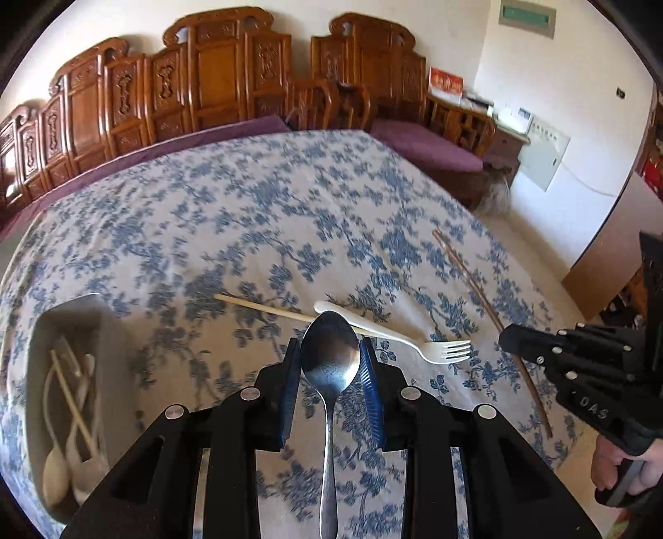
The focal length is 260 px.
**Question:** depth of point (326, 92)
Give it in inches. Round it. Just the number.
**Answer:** 23

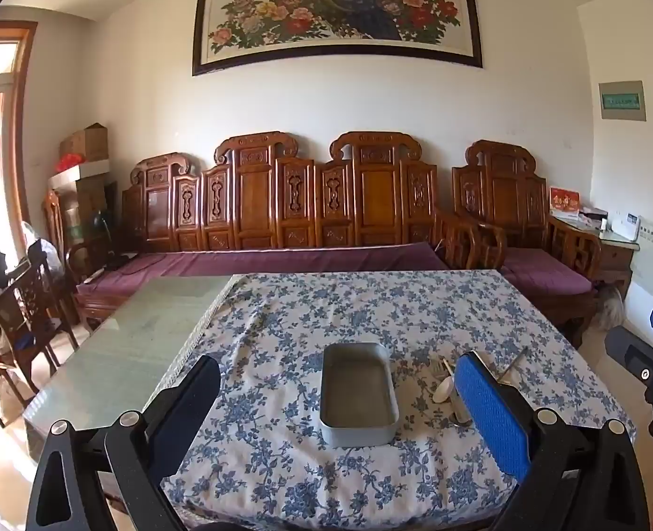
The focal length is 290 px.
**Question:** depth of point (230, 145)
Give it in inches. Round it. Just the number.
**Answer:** 62

